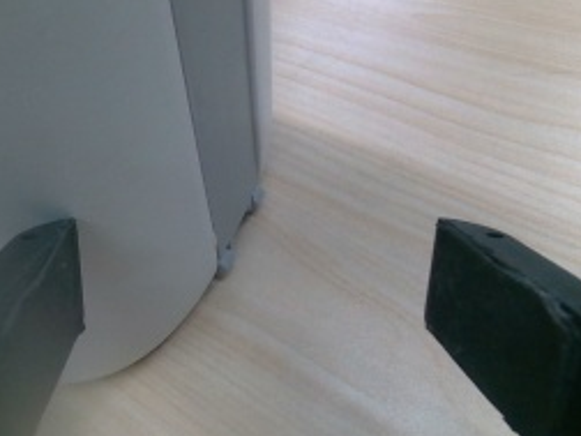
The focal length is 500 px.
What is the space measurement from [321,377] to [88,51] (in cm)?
11.7

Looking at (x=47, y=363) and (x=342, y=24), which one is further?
(x=342, y=24)

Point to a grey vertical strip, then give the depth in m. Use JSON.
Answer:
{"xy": [220, 79], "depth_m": 0.126}

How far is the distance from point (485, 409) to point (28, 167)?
0.14 meters

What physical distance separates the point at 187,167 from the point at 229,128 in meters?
0.03

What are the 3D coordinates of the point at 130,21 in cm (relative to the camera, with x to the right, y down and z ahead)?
(-3.1, -3.9, 9.4)

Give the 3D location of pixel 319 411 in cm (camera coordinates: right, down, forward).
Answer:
(0.8, 5.8, 15.4)

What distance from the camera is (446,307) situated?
101 mm

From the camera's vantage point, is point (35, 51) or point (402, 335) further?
point (402, 335)

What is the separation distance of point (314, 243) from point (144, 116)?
0.313 ft

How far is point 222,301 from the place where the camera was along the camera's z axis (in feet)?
0.57

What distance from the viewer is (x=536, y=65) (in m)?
0.25

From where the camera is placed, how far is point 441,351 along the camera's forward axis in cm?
16.5

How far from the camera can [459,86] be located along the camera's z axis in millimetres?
240

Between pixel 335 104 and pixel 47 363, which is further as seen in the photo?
pixel 335 104

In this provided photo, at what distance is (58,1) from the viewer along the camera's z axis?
0.07 meters

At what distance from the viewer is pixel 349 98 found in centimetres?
23.7

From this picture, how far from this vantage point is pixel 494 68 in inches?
9.69
